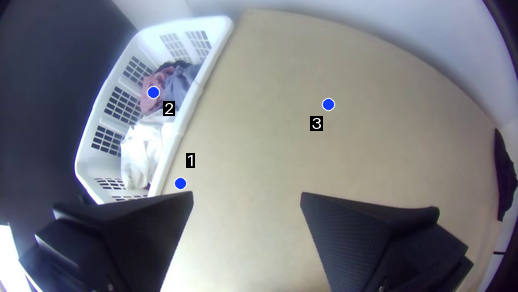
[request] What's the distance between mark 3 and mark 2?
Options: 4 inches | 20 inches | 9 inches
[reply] 20 inches
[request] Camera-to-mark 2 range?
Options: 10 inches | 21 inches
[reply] 21 inches
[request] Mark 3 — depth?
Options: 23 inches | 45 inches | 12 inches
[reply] 12 inches
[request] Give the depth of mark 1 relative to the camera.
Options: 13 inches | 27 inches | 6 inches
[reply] 13 inches
